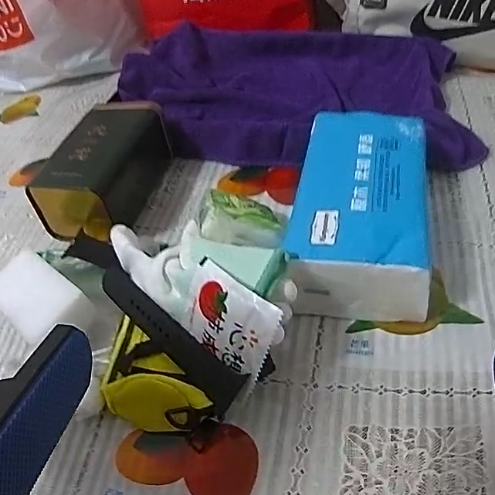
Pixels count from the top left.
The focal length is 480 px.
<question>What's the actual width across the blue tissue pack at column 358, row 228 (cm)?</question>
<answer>8.4 centimeters</answer>
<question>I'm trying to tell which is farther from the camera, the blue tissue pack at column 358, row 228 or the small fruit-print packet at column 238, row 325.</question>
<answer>the blue tissue pack</answer>
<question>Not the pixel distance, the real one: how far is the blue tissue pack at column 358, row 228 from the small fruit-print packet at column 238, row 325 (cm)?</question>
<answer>9.1 centimeters</answer>
